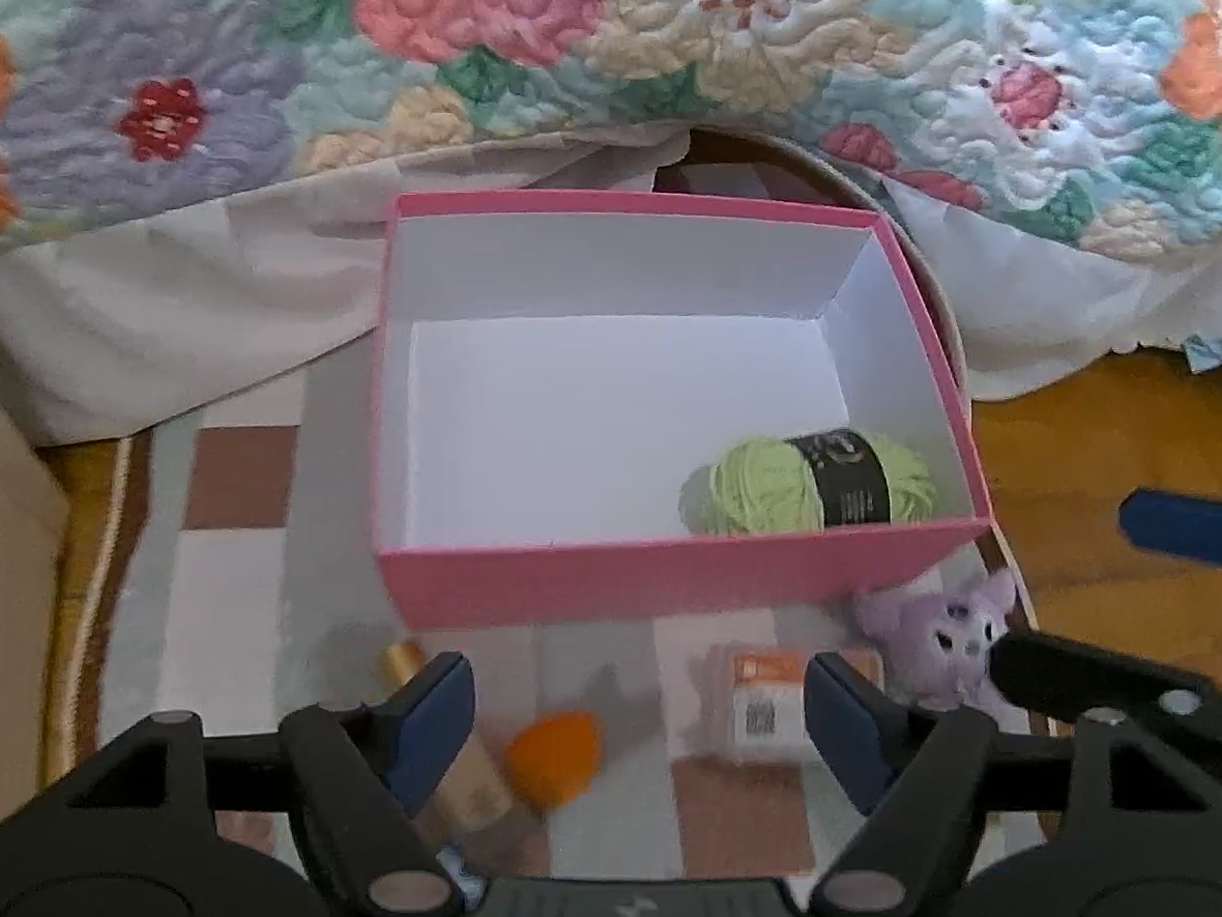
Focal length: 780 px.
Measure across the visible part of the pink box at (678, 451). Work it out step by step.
Actual span ≈ 22.4 cm
Opposite edges: (670, 195), (684, 612)
Apparent span = √((684 - 670)² + (612 - 195)²) = 417 px
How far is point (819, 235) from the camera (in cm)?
43.4
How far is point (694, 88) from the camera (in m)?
0.377
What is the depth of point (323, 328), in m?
0.440
